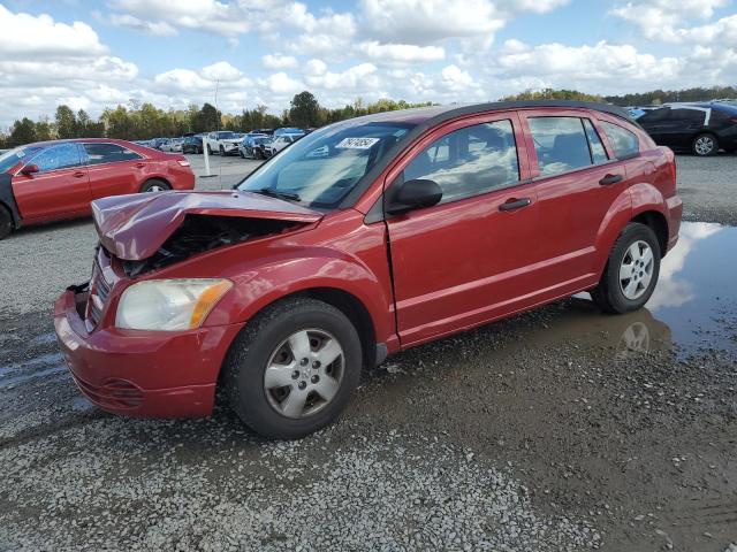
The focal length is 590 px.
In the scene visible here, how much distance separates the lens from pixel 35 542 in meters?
2.39

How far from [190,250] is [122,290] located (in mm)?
413

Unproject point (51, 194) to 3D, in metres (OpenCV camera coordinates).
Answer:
(-5.05, -1.29, 9.36)

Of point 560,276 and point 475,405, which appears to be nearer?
point 475,405

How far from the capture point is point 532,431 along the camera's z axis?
3033 mm

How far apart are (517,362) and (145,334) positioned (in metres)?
2.34

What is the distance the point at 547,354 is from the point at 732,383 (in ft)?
3.49

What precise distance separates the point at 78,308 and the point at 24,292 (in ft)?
10.8

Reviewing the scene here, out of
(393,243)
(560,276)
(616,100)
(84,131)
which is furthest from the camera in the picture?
(84,131)

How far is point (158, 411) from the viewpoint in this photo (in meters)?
2.77

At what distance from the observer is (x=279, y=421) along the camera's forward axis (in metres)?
2.94

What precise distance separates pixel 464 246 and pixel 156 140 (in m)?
54.5

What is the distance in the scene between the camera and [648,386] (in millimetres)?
3432

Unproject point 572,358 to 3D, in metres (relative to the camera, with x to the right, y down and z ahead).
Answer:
(1.35, 0.54, 3.89)

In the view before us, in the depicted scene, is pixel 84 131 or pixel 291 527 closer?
pixel 291 527

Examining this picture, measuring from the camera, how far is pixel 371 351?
129 inches

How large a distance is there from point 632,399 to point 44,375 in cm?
374

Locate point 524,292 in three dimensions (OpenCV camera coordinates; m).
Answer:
(1.02, 0.11, 3.85)

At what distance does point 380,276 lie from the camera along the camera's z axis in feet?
10.5

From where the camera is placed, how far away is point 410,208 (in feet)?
10.6

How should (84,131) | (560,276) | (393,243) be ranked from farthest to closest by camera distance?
1. (84,131)
2. (560,276)
3. (393,243)

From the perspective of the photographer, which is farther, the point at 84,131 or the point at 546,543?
the point at 84,131

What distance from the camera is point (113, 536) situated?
2414mm
